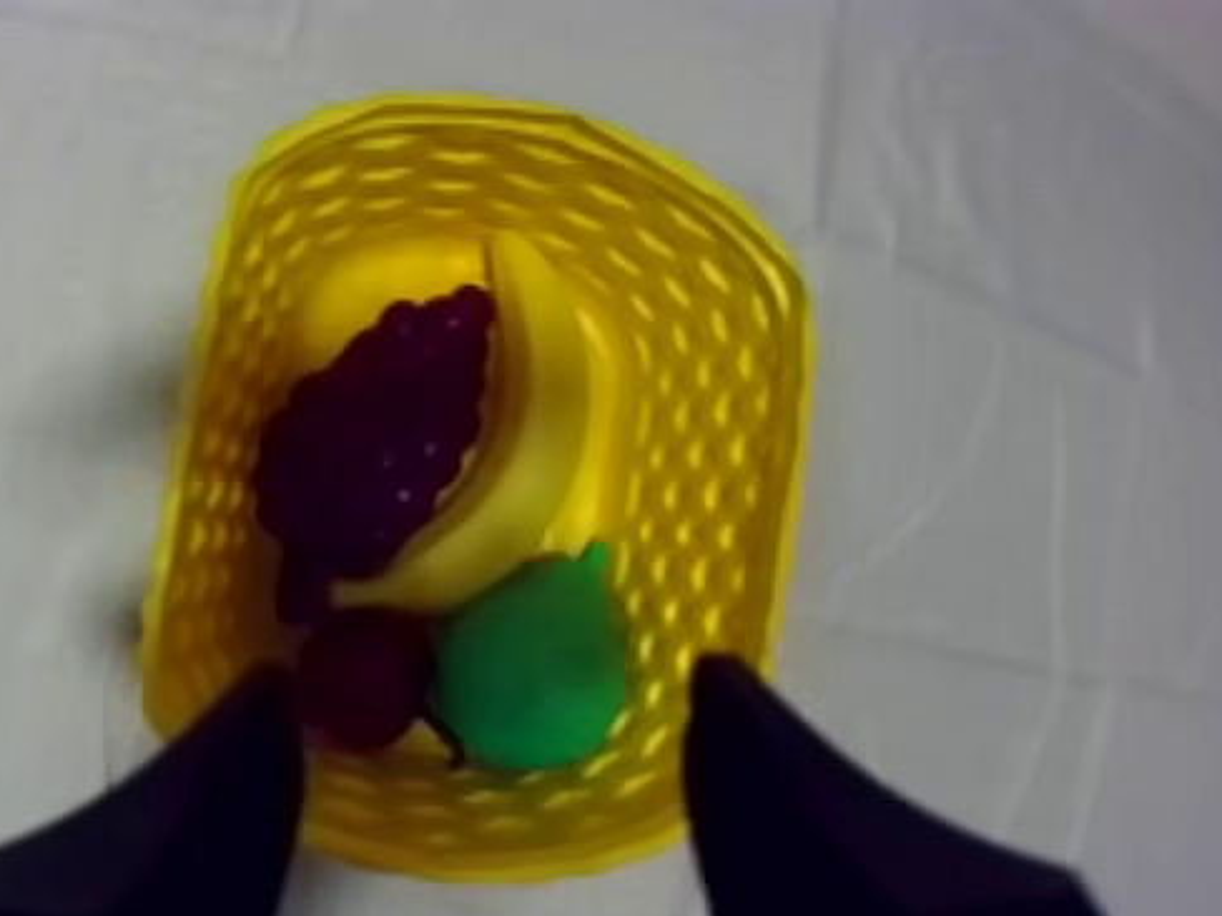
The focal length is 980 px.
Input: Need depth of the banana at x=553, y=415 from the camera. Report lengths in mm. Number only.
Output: 344
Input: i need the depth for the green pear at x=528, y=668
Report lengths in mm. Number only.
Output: 302
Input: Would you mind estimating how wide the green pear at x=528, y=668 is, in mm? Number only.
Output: 68
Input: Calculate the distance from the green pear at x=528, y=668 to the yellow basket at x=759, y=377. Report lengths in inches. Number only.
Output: 4.7
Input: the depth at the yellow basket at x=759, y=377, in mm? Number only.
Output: 308
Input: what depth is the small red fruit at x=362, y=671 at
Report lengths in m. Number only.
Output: 0.303
